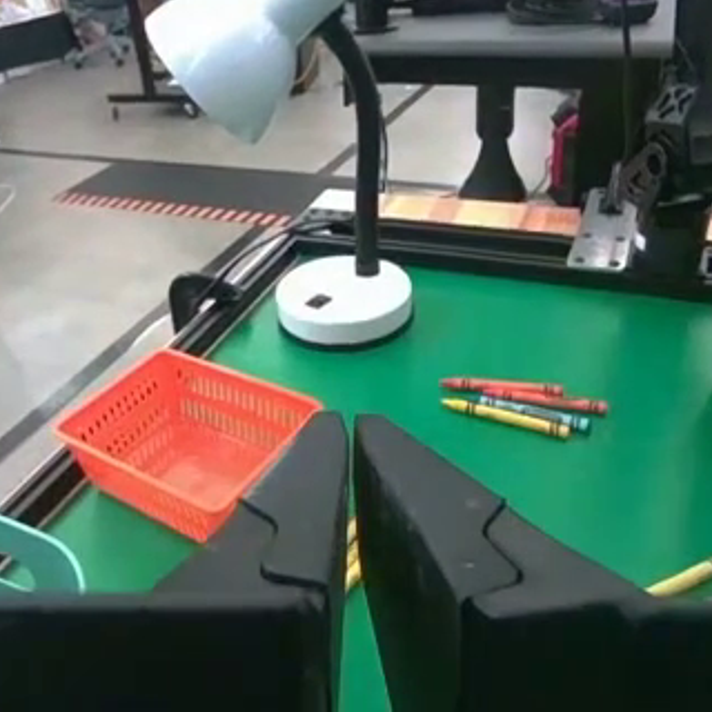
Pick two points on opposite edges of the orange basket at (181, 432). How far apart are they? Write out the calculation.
True size ≈ 11.6 cm
Edges: (118, 499), (228, 370)
Size in the image = √((228 − 118)² + (499 − 370)²) = 170 px
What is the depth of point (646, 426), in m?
0.504
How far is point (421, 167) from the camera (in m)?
3.216
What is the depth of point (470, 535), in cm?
6.8
